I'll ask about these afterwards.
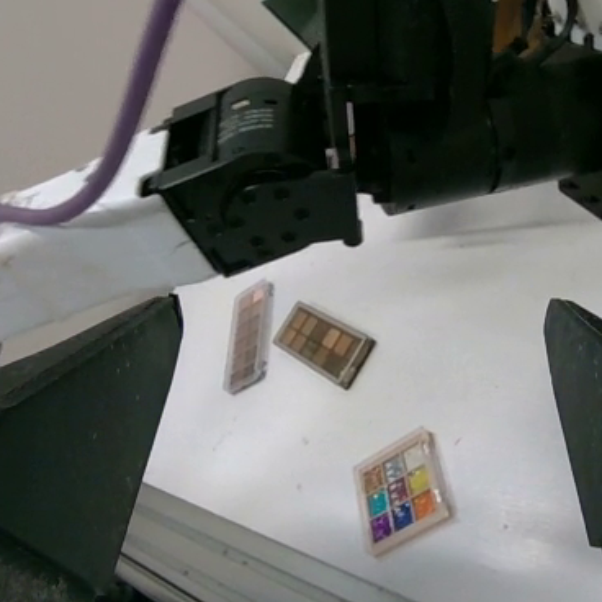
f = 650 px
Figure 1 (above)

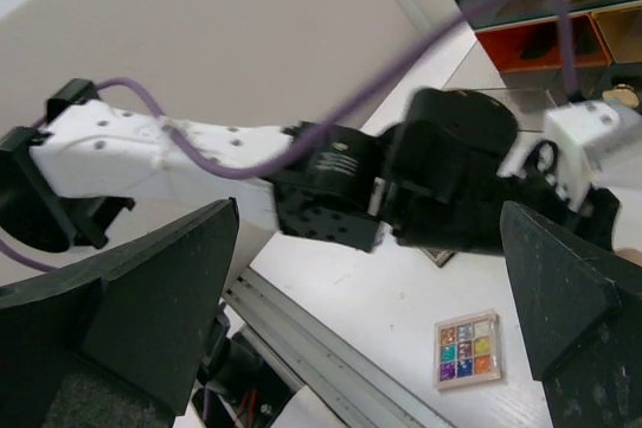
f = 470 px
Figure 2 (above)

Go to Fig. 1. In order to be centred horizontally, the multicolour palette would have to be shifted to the left.
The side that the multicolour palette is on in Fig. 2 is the right.
